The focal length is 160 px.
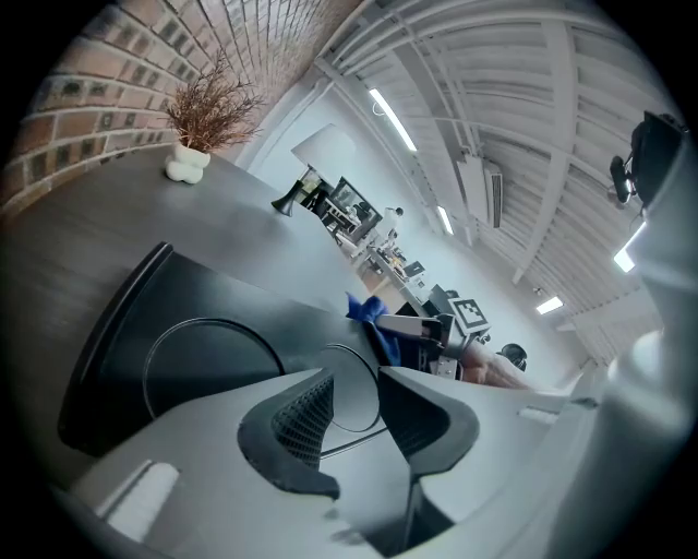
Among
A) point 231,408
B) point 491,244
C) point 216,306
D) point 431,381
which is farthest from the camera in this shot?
point 491,244

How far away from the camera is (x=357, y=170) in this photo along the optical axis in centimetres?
327.7

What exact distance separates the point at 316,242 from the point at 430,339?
0.518 metres

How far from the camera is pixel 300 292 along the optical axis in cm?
31.9

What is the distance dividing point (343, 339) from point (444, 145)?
3100mm

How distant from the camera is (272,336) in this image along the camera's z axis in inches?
4.56

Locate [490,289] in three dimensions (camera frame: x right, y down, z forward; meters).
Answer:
(3.380, 0.217, 3.391)

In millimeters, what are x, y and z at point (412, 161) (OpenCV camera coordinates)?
(1320, -2674, 3077)

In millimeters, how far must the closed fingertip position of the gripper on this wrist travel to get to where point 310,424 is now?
55

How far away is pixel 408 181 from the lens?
3.577 m

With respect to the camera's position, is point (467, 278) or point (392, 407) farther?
point (467, 278)

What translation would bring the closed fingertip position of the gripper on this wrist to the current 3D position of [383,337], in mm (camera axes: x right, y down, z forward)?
(37, 32, 127)

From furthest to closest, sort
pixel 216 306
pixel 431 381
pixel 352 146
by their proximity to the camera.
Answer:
1. pixel 352 146
2. pixel 216 306
3. pixel 431 381

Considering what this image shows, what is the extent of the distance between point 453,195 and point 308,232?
370.0 cm

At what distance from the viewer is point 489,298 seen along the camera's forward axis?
335.7cm

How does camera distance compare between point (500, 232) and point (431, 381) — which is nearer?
point (431, 381)

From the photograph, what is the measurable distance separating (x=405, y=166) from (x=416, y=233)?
207.7 cm

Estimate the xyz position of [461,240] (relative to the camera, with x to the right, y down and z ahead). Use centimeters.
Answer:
(300.3, -112.0, 402.7)

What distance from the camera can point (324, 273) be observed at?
0.461 metres

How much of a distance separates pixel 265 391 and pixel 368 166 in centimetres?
417.0

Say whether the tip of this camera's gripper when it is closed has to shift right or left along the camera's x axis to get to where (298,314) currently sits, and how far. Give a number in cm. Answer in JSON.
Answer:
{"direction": "left", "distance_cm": 6.1}

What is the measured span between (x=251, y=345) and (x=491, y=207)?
3.448 m

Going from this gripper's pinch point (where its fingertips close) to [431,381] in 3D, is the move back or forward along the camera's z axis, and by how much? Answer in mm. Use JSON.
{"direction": "back", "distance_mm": 37}

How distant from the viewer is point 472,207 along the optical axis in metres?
2.697

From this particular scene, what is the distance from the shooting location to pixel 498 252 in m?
3.374

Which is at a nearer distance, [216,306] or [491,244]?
[216,306]

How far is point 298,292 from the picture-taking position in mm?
314
